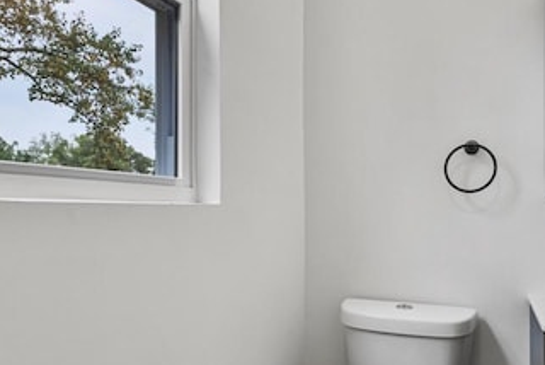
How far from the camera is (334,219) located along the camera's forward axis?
1850mm

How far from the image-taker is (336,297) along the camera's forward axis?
1.83 metres

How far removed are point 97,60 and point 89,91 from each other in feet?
0.24

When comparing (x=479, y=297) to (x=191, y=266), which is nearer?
(x=191, y=266)

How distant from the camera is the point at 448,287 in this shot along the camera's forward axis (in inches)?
64.9

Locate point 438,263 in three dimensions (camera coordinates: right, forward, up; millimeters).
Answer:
(599, 1671, -291)

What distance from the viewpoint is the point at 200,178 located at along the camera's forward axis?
53.4 inches

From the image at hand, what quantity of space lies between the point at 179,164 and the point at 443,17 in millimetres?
1080

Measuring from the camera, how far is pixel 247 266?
145 centimetres

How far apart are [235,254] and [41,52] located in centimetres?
69

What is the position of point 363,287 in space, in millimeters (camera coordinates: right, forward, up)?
(348, 1783, -397)

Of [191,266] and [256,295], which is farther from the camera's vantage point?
[256,295]

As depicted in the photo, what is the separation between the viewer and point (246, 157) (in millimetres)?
1480

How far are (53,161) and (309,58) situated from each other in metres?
1.18

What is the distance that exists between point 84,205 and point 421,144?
1.22m

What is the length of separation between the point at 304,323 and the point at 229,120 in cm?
90

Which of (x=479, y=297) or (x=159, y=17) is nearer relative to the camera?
(x=159, y=17)

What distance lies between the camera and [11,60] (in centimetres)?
90

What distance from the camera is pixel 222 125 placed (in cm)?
136

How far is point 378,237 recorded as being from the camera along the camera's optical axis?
177 centimetres

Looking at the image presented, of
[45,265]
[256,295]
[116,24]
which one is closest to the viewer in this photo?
[45,265]

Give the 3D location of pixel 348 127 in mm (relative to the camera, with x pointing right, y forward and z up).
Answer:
(296, 1843, 208)

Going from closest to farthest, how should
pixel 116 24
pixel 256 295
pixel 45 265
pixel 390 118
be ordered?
pixel 45 265
pixel 116 24
pixel 256 295
pixel 390 118
